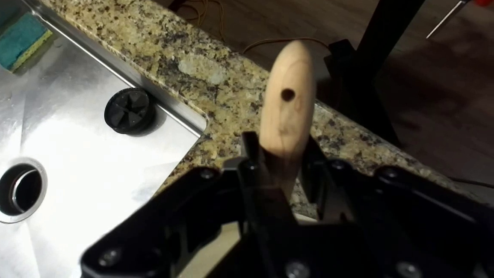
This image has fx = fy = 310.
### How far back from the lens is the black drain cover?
around 53 centimetres

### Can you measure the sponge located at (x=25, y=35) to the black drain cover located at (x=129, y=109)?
around 29 centimetres

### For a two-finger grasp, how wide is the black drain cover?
around 8 centimetres

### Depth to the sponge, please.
around 62 centimetres

